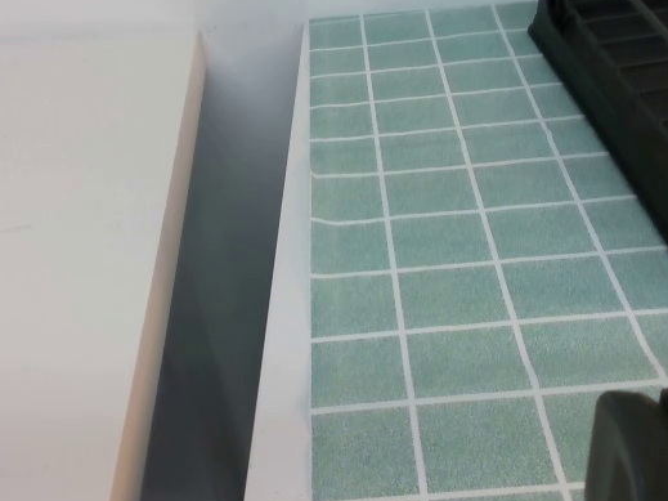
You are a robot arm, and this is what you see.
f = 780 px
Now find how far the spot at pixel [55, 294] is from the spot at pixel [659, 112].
about 36 centimeters
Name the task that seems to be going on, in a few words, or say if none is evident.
No clear task is evident.
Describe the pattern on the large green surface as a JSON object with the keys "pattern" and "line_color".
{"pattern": "grid", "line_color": "white"}
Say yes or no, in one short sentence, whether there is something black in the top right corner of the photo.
Yes, there is something black in the top right corner.
